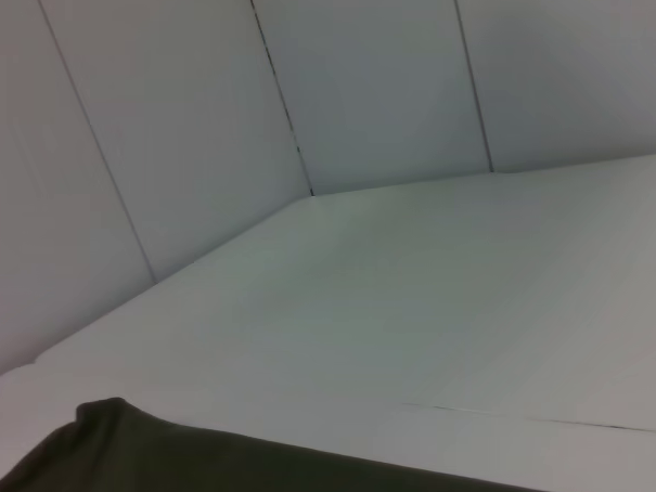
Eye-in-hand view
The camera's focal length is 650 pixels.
If you stretched a string from point <425, 133> straight to point <185, 93>, how long would it be?
=> About 390 mm
If you stretched a string from point <161, 139> straight to point <143, 12>, how long would it be?
=> About 190 mm
If you stretched a string from point <2, 287> straight to point <413, 283>, how long would it be?
=> About 525 mm
I want to know how far point <2, 287> is from the camera.
=> About 848 mm
What's the difference between how far point <143, 12> is and how far point <413, 283> is from the camera?
=> About 311 mm
